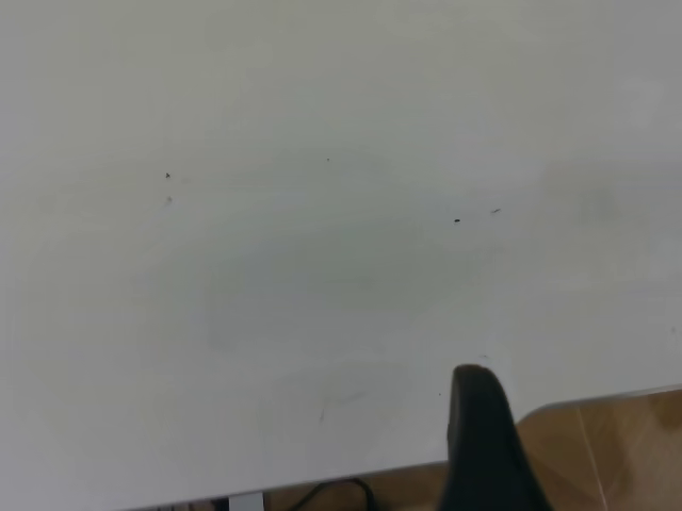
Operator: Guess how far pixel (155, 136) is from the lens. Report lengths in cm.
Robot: about 48.6 cm
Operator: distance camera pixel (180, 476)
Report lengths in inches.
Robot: about 15.6 in
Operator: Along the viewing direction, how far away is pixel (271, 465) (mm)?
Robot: about 397 mm
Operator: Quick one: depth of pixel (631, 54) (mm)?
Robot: about 506 mm
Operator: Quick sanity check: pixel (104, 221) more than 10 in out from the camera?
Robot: yes
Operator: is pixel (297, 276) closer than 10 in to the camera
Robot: no
